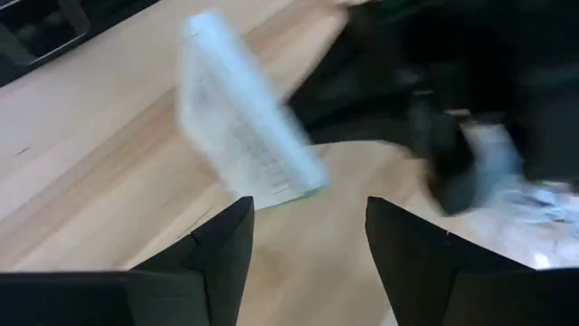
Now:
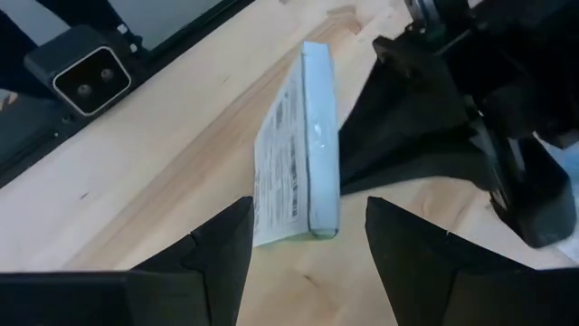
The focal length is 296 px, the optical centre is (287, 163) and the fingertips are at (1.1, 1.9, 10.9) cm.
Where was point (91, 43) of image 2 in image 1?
out of view
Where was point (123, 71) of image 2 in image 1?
[69, 19]
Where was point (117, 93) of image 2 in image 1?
[69, 40]
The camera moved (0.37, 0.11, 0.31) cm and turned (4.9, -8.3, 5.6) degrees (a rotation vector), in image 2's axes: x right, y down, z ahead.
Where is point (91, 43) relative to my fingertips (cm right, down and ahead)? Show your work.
In image 1: out of view, so can't triangulate
Estimated depth ≈ 18.0 cm
Right of the camera ≈ -12.1 cm
Down from the camera ≈ -7.4 cm
Offset = (right, down, depth) - fingertips = (-12.1, -7.4, 18.0) - (1.1, 1.9, 10.9) = (-13.2, -9.3, 7.1) cm
Between the fingers? no
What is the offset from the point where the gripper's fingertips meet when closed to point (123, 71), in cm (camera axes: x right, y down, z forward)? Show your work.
In image 1: (69, 19)
Lens distortion: small
With the camera's turn undone = (69, 19) rotated by (-4.9, 8.3, -5.6) degrees = (125, 77)
Parallax in y = 77 - 71 = 6 px, too small to triangulate
Estimated depth ≈ 20.1 cm
Right of the camera ≈ -11.3 cm
Down from the camera ≈ -6.3 cm
Offset = (right, down, depth) - fingertips = (-11.3, -6.3, 20.1) - (1.1, 1.9, 10.9) = (-12.4, -8.2, 9.2) cm
Between the fingers? no
